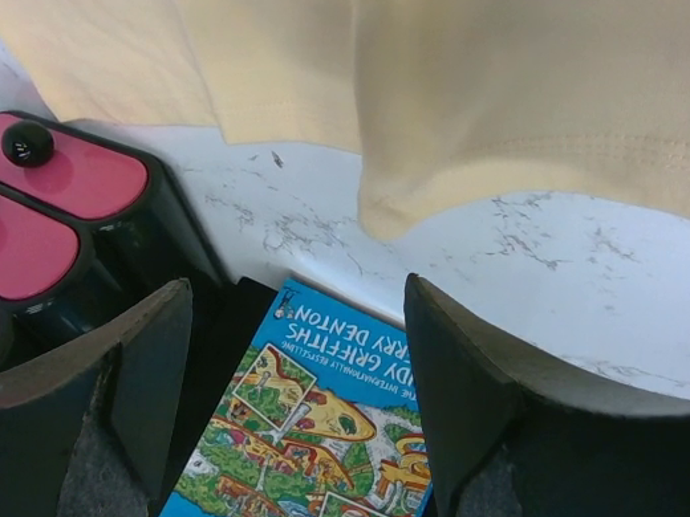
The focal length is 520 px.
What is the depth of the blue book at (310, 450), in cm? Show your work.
Physical span: about 13.1 cm
Edge pixels: (219, 403), (423, 509)
Span in the image = sqrt((423 - 219)^2 + (509 - 403)^2) = 230 px
Depth = focal length * physical span / span in the image = 520 * 13.1 / 230 = 29.6 cm
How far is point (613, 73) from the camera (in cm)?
14.0
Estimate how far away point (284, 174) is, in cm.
26.5
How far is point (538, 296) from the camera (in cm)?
22.9
